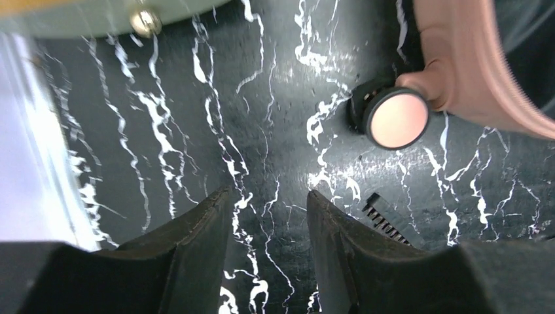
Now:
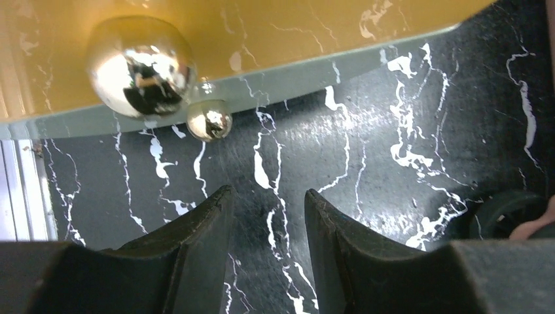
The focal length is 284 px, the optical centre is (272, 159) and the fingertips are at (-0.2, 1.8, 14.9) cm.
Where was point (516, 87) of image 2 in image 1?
[393, 0]
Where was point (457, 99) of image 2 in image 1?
[347, 9]
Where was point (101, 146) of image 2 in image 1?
[81, 54]
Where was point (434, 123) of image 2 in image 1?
[328, 30]
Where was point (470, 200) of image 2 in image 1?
[355, 89]
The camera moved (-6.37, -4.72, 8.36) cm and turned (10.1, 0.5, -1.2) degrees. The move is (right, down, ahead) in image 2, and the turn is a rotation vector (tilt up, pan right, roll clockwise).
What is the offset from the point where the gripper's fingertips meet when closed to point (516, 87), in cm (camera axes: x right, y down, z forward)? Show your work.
Same point in image 1: (393, 0)
Lens distortion: small
Corrected for the turn = (393, 0) rotated by (-10.1, -0.5, 1.2) degrees = (384, 63)
Disparity in x = 384 − 516 = -132 px
Pixels from centre = 384 − 272 = 112 px
Depth = (focal length × move right − pixels from centre × move ahead) ÷ disparity = (284 × (-6.37) − 112 × 8.36) ÷ (-132) = (-1809.08 − 936.32) ÷ (-132) = -2745.4 ÷ (-132) = 20.8 cm
Right of the camera ≈ 18.2 cm
Down from the camera ≈ -5.4 cm
Offset = (right, down, depth) − fingertips = (18.2, -5.4, 20.8) − (-0.2, 1.8, 14.9) = (18.4, -7.2, 5.9) cm
Between the fingers? no
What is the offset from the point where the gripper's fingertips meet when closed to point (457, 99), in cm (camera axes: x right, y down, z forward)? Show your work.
Same point in image 1: (347, 9)
Lens distortion: small
Corrected for the turn = (347, 9) rotated by (-10.1, -0.5, 1.2) degrees = (342, 70)
Disparity in x = 342 − 457 = -115 px
Pixels from centre = 342 − 272 = 70 px
Depth = (focal length × move right − pixels from centre × move ahead) ÷ disparity = (284 × (-6.37) − 70 × 8.36) ÷ (-115) = (-1809.08 − 585.2) ÷ (-115) = -2394.28 ÷ (-115) = 20.8 cm
Right of the camera ≈ 13.8 cm
Down from the camera ≈ -4.5 cm
Offset = (right, down, depth) − fingertips = (13.8, -4.5, 20.8) − (-0.2, 1.8, 14.9) = (14.0, -6.3, 5.9) cm
Between the fingers? no
